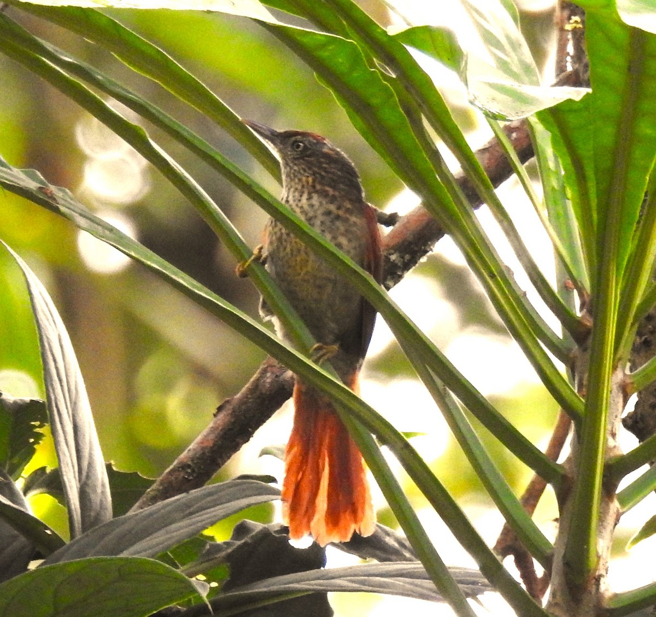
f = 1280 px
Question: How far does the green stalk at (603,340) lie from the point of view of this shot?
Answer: Approx. 450 millimeters.

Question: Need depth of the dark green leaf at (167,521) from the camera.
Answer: Approx. 490 millimeters.

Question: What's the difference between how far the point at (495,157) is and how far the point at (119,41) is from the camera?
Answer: Approx. 263 millimeters.

